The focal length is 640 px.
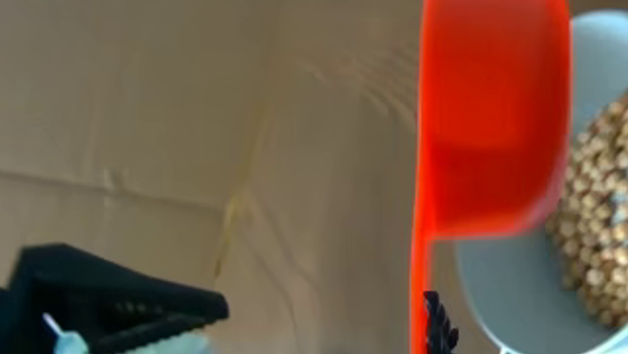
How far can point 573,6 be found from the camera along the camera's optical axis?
343mm

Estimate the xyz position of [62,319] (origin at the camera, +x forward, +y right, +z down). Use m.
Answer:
(0.307, -0.112, 0.065)

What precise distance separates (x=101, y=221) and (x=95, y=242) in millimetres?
33

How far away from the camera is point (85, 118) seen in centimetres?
93.3

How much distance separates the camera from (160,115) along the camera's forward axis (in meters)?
0.955

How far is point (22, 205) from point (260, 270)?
1.196ft

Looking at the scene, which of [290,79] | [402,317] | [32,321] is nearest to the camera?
[32,321]

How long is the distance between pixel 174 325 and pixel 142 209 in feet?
2.334

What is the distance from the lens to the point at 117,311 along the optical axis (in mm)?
304

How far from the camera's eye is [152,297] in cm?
29.6

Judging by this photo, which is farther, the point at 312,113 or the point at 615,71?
the point at 312,113

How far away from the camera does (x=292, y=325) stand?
2.202 feet

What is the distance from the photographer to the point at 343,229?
594 mm

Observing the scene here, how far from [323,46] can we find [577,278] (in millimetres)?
564

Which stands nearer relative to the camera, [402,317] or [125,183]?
[402,317]

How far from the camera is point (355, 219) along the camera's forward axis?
0.574 meters

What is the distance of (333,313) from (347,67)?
253 mm

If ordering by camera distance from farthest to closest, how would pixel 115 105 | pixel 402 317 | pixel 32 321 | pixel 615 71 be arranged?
pixel 115 105, pixel 402 317, pixel 32 321, pixel 615 71

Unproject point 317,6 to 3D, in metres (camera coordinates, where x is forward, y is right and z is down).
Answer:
(0.810, 0.008, -0.211)

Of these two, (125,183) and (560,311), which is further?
(125,183)

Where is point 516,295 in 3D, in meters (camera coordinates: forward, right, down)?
(0.240, 0.080, 0.047)

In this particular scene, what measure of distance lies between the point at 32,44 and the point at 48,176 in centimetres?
17.8

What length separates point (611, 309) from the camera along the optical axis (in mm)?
219
